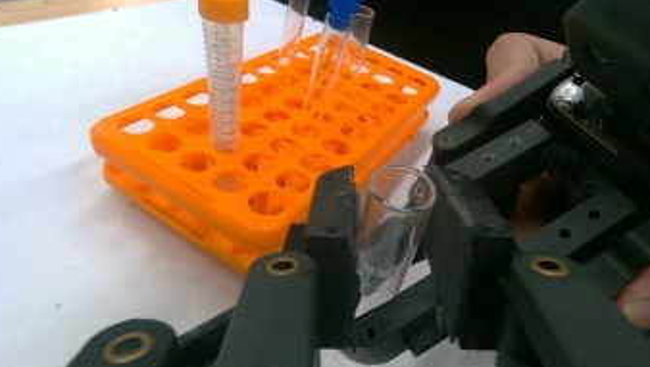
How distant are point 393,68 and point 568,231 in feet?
0.886

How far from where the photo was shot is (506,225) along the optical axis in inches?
2.96

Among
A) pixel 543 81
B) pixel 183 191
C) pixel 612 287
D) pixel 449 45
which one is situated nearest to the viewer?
pixel 612 287

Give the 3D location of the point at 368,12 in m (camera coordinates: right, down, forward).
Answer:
(0.026, -0.100, 0.245)

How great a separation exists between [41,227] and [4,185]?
4.3cm

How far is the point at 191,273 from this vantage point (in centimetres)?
22.4

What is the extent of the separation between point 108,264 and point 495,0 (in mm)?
951

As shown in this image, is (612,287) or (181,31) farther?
(181,31)

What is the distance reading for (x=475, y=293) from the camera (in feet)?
0.253

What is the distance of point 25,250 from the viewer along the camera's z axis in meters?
0.218

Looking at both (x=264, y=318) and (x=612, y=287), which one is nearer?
(x=264, y=318)

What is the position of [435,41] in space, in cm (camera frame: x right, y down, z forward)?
(27.7, -35.4, 103.5)

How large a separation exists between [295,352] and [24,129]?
12.18 inches

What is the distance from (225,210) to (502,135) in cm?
12.5

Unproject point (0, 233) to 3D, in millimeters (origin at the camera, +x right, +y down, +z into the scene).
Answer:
(-168, 26, 224)

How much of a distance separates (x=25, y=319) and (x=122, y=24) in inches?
13.15

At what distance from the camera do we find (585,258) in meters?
0.113

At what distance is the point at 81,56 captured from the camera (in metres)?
0.372

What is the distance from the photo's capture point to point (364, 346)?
113mm

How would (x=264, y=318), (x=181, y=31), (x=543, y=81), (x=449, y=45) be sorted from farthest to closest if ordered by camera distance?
(x=449, y=45) → (x=181, y=31) → (x=543, y=81) → (x=264, y=318)

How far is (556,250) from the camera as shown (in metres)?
0.110

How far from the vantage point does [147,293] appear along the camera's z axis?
0.212 m

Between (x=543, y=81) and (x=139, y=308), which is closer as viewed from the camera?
(x=543, y=81)
